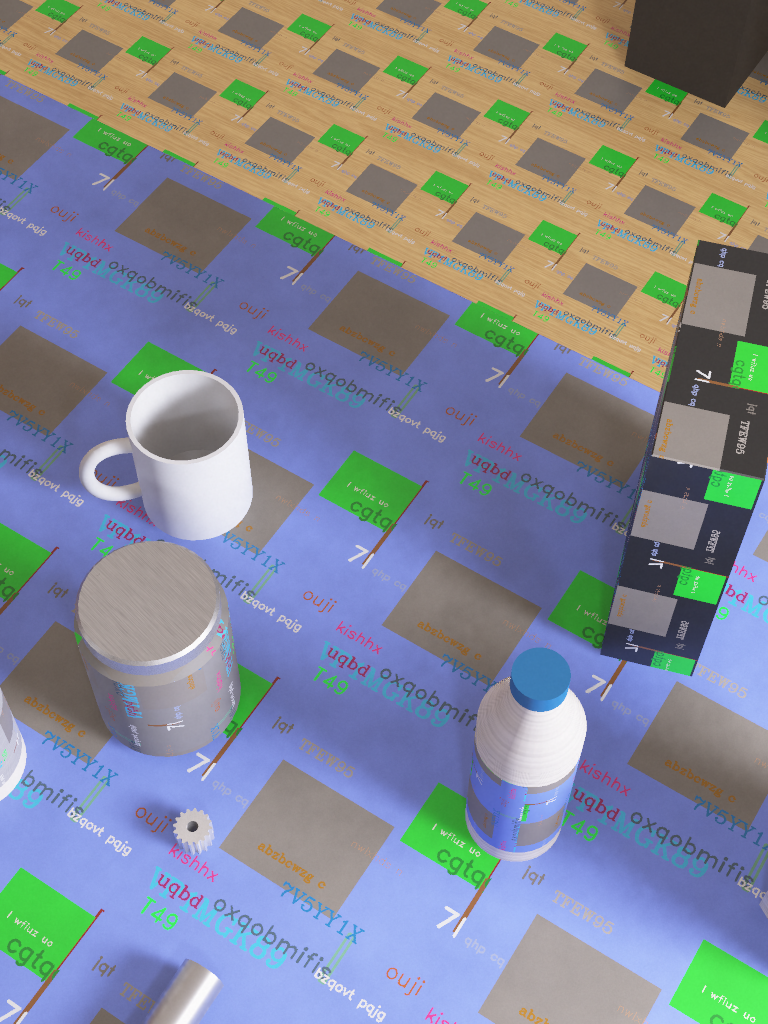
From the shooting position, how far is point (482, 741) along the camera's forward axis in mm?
829

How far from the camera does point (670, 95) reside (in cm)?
240.7

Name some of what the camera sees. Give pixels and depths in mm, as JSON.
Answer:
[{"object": "mug", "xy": [181, 433], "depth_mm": 1067}, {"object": "jar", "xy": [158, 648], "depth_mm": 869}]

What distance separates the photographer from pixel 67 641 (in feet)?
3.306

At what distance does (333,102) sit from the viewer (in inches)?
94.30

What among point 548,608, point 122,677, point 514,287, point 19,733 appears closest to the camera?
point 122,677

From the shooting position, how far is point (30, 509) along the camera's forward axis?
1063mm

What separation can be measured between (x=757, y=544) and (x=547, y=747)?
308 millimetres

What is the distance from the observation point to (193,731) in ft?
3.079

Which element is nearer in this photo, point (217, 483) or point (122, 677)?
point (122, 677)

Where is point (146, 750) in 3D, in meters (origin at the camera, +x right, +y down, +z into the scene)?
(-0.145, 0.145, 0.953)

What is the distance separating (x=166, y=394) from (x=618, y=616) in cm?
32.7

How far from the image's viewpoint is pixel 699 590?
911 millimetres

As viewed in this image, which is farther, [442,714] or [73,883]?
[442,714]

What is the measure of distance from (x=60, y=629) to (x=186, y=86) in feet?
5.196

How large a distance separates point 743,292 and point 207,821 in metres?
0.435

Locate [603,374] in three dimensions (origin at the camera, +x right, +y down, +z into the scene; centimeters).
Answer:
(15.9, -9.9, 112.9)

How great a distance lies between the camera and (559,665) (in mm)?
791
